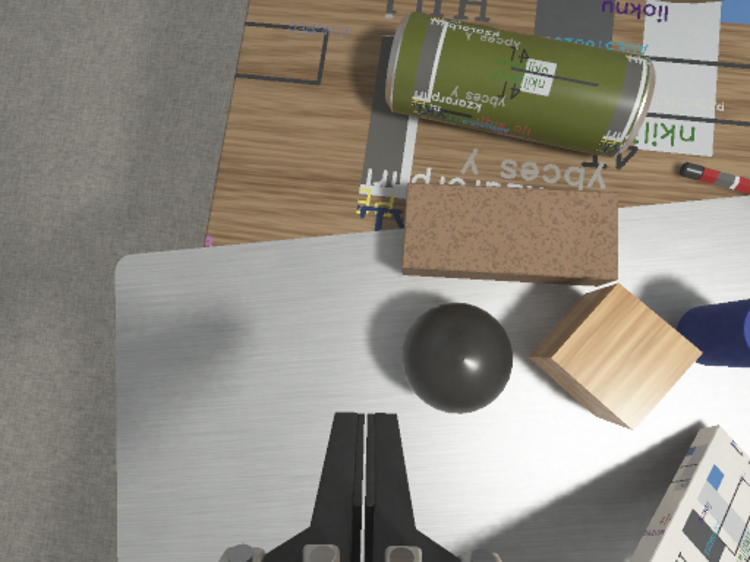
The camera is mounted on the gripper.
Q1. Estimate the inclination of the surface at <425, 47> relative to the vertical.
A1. 82 degrees

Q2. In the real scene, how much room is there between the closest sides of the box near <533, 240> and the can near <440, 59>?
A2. 0.9 inches

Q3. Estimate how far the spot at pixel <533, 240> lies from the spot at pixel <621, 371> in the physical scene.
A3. 3.0 inches

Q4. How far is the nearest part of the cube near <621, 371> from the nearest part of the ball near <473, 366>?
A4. 0.6 inches

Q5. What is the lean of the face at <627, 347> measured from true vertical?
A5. 90 degrees

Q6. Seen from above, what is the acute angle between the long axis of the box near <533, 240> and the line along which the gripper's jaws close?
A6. 3 degrees

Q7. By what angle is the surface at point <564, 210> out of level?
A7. 0 degrees

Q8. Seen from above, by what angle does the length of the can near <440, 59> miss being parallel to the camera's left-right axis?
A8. 15 degrees

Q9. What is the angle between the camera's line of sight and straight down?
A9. 9 degrees

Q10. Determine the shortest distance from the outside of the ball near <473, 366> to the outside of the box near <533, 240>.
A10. 0.7 inches

